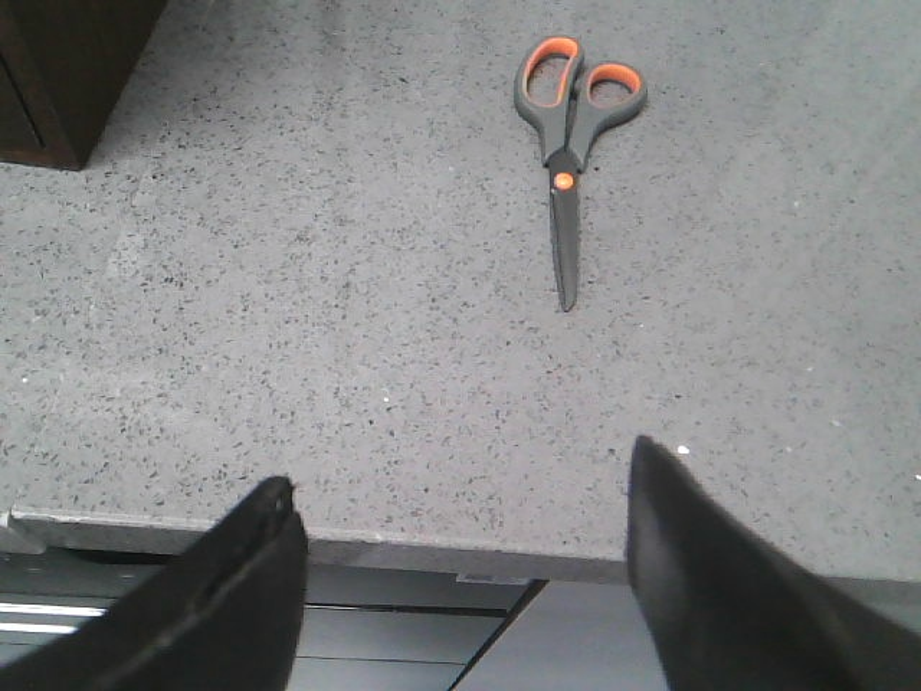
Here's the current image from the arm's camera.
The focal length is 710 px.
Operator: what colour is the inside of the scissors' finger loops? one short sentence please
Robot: the inside of the finger loops is orange.
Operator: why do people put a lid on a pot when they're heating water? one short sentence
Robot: a lid traps the heat so the water boils faster.
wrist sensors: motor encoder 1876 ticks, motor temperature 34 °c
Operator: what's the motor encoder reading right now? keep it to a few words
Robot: 1876 ticks
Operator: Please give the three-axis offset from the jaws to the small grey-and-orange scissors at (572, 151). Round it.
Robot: right 6 centimetres, then up 2 centimetres, then forward 31 centimetres
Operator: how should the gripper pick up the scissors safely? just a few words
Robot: keep them closed, grip gently by the handles
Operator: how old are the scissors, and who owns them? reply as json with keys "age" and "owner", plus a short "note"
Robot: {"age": null, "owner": null, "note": "can't tell from the photo"}
